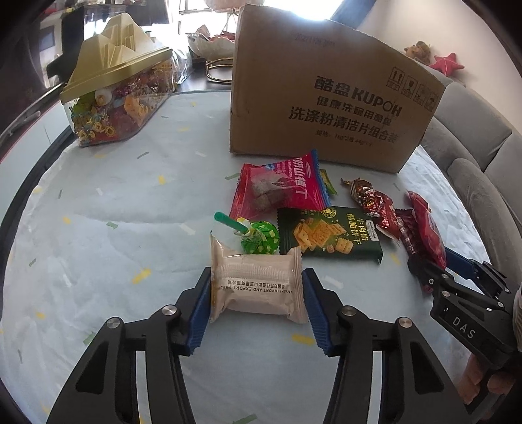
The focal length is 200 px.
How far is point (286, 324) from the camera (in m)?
0.110
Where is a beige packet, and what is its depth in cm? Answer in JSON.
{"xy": [247, 283], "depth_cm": 10.2}
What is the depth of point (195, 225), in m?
0.144
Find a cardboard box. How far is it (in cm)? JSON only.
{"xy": [323, 86], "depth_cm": 13.6}
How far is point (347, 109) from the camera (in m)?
0.154
